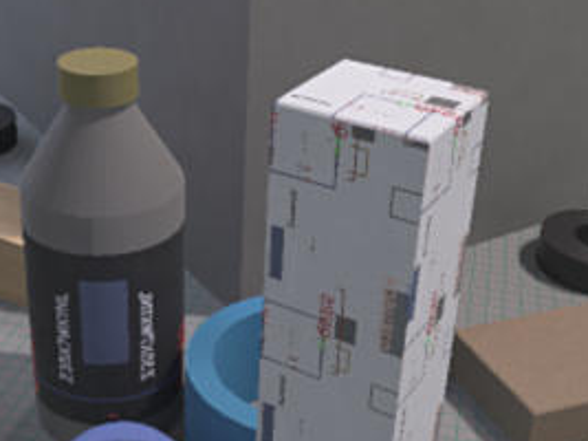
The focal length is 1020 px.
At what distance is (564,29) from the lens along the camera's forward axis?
564mm

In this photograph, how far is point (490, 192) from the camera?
1.927 ft

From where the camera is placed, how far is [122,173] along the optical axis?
374 millimetres

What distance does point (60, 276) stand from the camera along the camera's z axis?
385mm

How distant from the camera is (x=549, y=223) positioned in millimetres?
587

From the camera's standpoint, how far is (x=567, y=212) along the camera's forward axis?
0.600 metres

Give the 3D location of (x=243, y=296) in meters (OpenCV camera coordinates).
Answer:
(-0.026, 0.038, 0.512)

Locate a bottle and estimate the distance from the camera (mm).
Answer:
[104, 256], 379 mm

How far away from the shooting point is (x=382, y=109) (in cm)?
25.7

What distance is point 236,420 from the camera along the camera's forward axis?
0.374 m

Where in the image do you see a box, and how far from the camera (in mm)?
(355, 353), 278 mm
